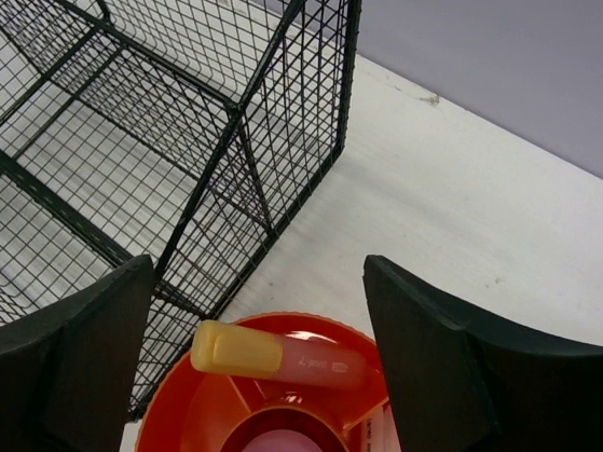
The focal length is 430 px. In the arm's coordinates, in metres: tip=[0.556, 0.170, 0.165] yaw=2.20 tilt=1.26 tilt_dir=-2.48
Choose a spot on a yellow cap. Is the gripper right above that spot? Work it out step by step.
Yellow cap: pixel (274, 358)
Spot straight below the gripper: (275, 305)
Offset right in the picture: about 0.000 m
Offset up in the picture: about -0.027 m
Picture right, in the arm's axes = (cos(yaw), sin(yaw)) = (cos(2.20), sin(2.20)) = (-0.589, 0.808)
Picture up, in the arm's axes = (-sin(yaw), cos(yaw)) = (-0.808, -0.589)
Move = offset right * picture right + offset up * picture up = 0.000 * (-0.589, 0.808) + (-0.027) * (-0.808, -0.589) = (0.022, 0.016) m
New position = tip + move = (0.556, 0.170) + (0.022, 0.016) = (0.578, 0.186) m
Length of the move = sqrt(0.022^2 + 0.016^2) = 0.027 m
Lined up (within 0.02 m)? 0.027 >= 0.02, so no
